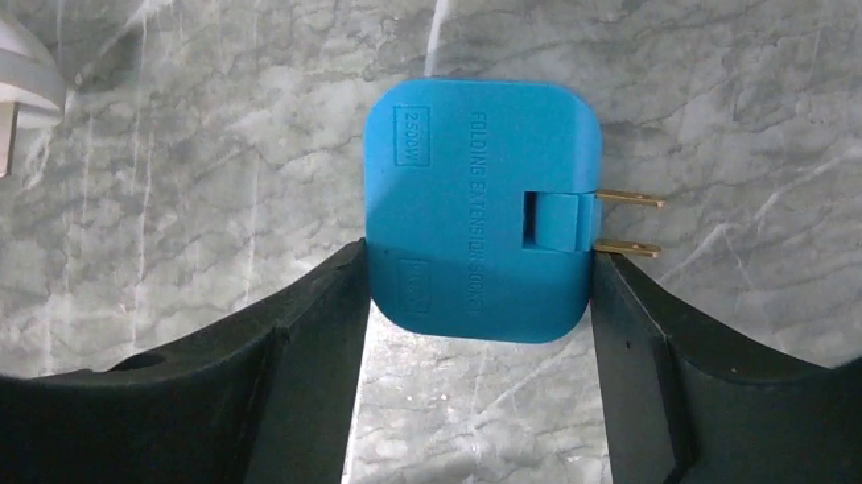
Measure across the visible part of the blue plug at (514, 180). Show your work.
Actual span ≈ 6.1 cm
Edge pixels: (506, 340), (520, 82)
Span in pixels = sqrt((520 - 506)^2 + (340 - 82)^2) = 258 px
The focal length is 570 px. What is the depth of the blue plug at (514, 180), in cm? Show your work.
Depth = focal length * actual span / span in pixels = 570 * 6.1 / 258 = 13.5 cm
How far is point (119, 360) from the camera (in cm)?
18.0
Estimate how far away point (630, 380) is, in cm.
10.0
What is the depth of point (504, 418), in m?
0.168
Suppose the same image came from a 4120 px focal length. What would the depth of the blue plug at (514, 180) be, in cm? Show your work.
Depth = focal length * actual span / span in pixels = 4120 * 6.1 / 258 = 97.4 cm
